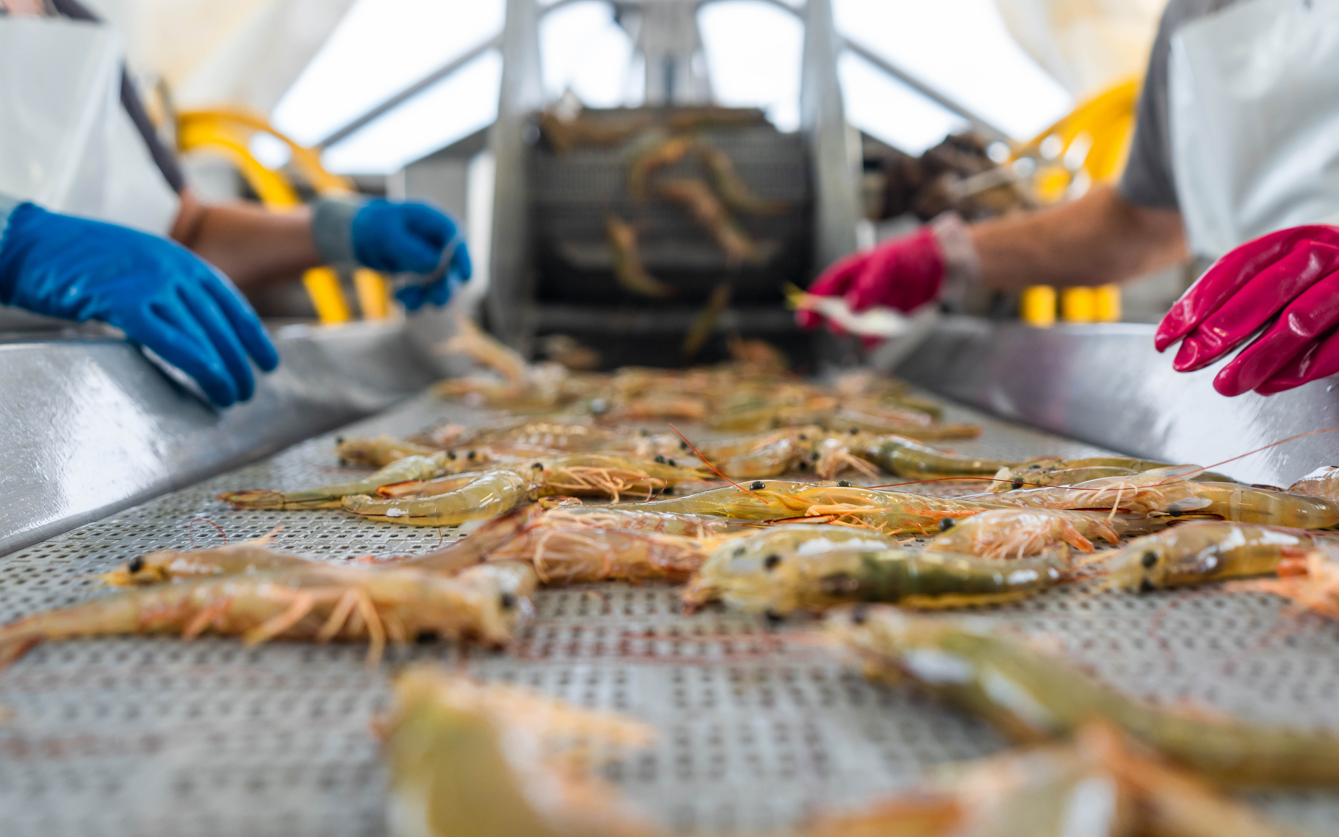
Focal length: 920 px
<question>What is the depth value of the blue rubber glove located at (395, 244) in cm?</question>
<answer>Looks like 80.2 centimeters.</answer>
<question>How far is the prawn on conveyor belt located at (855, 573) from where the picture was taken in cm?</question>
<answer>About 35.9 centimeters from the camera.</answer>
<question>What's the length of the vector from the blue rubber glove located at (395, 244) to the prawn on conveyor belt located at (855, 573) in cm?</question>
<answer>About 58.1 centimeters, straight-line.</answer>
<question>Which is at less depth: the spot at (1268, 375) or the spot at (1092, 249)?</question>
<answer>The spot at (1268, 375), I think.</answer>
